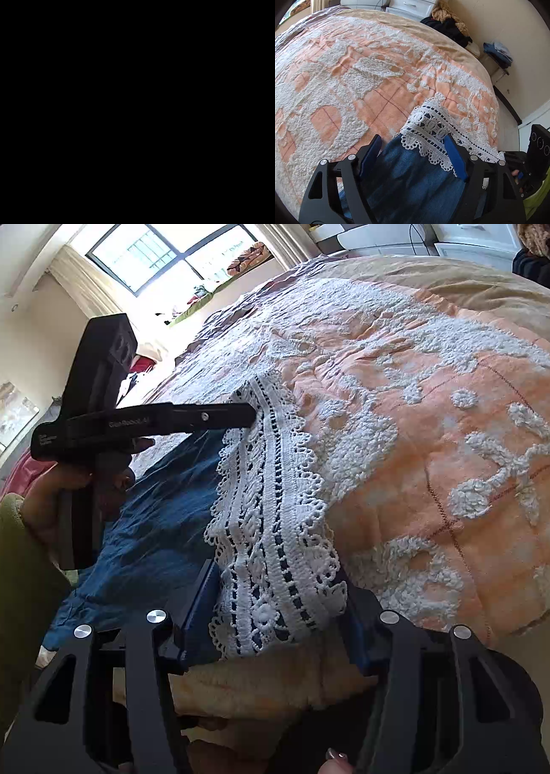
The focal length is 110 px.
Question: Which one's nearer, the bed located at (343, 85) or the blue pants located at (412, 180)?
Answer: The blue pants

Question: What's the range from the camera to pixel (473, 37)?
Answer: 89.7 cm

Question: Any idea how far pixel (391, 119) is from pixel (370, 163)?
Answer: 6.5 cm

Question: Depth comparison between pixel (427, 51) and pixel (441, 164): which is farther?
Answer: Pixel (427, 51)

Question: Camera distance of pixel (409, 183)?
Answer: 8.7 cm

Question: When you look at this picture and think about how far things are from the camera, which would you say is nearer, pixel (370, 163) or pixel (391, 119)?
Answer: Pixel (370, 163)

